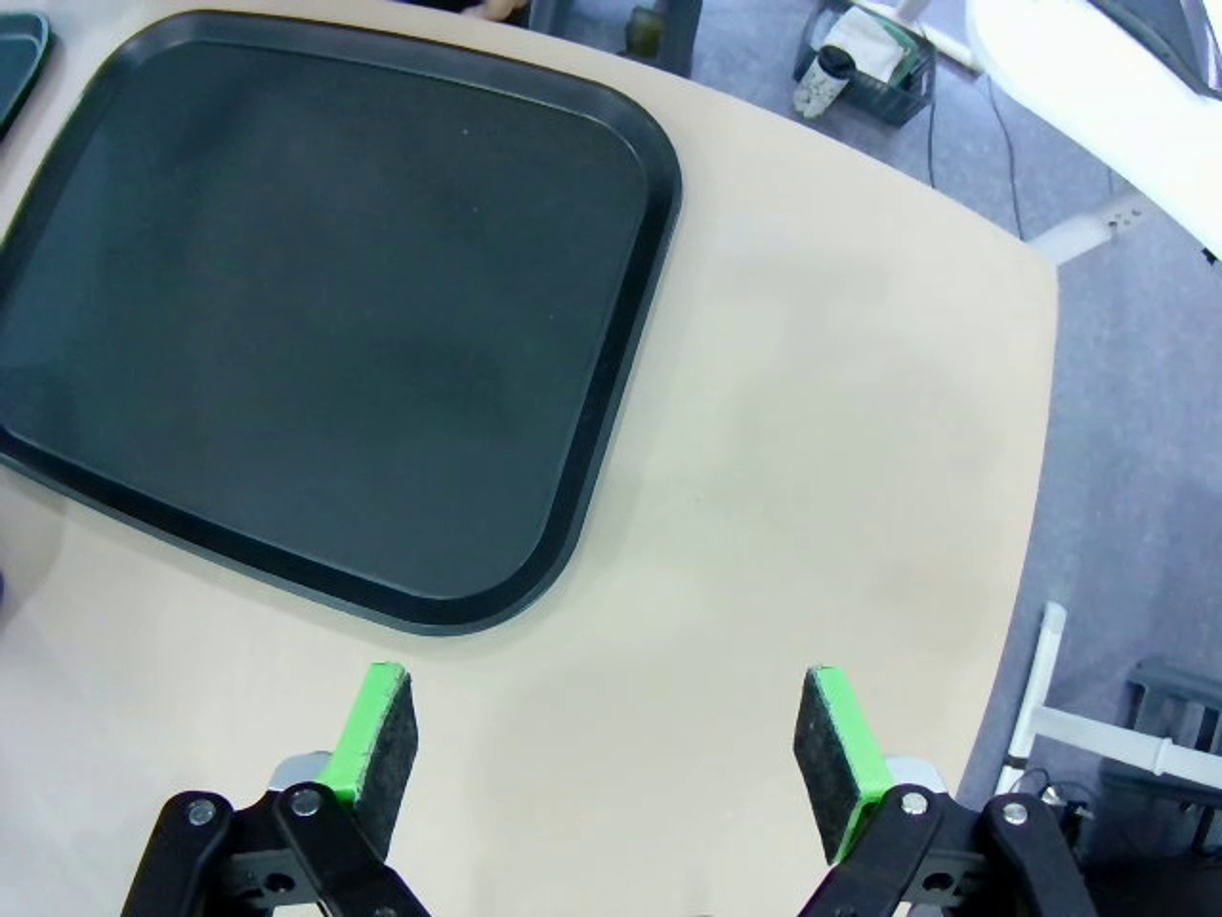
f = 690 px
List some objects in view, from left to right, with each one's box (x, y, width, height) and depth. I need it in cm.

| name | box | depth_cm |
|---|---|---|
| black plastic tray | [0, 13, 680, 619] | 28.7 |
| white table | [0, 0, 1056, 917] | 31.8 |
| black plastic basket | [794, 0, 142, 126] | 123.8 |
| white table | [968, 0, 254, 262] | 37.8 |

